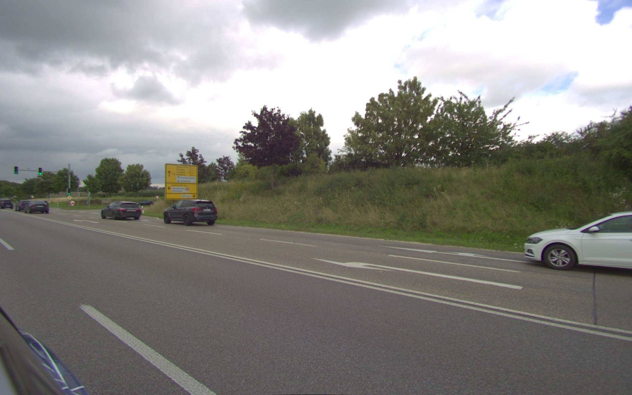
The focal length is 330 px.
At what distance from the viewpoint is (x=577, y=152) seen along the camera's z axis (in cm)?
1936

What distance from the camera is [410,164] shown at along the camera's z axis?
88.8 ft

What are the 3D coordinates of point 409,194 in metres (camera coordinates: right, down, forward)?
(5.86, -0.11, 19.60)

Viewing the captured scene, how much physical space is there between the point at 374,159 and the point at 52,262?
24.9 meters

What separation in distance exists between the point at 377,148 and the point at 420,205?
415 inches

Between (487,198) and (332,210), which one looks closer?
(487,198)

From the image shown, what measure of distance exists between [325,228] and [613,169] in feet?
45.4

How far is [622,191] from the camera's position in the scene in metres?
13.4

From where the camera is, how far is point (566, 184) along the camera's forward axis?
50.0 ft

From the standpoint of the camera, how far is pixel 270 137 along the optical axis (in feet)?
103

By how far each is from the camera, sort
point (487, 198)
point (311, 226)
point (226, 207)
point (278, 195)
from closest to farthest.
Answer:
point (487, 198) < point (311, 226) < point (278, 195) < point (226, 207)

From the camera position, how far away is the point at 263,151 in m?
29.9

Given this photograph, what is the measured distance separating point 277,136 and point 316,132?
34.7 ft

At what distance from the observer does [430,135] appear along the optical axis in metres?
25.6

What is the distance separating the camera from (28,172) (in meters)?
52.8

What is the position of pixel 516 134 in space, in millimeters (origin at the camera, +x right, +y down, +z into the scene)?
(13694, -4007, 21921)

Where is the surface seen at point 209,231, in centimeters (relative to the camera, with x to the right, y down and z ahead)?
(-547, 184, 1770)

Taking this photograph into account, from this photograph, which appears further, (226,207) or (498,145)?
(226,207)

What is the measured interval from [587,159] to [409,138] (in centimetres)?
1648

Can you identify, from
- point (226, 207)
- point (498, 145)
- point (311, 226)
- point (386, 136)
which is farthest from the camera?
point (226, 207)

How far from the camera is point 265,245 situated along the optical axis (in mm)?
11903

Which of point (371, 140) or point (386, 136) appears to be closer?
point (386, 136)

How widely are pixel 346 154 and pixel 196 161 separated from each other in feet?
82.3
